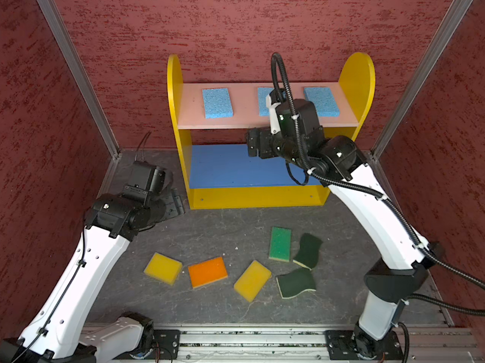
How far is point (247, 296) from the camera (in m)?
0.835
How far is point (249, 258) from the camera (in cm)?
92.3
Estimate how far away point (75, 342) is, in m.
0.405
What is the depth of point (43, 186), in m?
0.812
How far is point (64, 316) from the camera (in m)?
0.388
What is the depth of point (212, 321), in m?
0.801
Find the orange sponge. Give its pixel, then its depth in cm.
(202, 273), 87.5 cm
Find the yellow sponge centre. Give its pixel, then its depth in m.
(250, 285), 0.855 m
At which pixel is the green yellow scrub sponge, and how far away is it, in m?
(280, 243), 0.937 m
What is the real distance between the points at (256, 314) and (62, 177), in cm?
75.5
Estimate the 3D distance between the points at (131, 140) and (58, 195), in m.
0.437
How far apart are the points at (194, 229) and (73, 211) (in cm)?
42.9
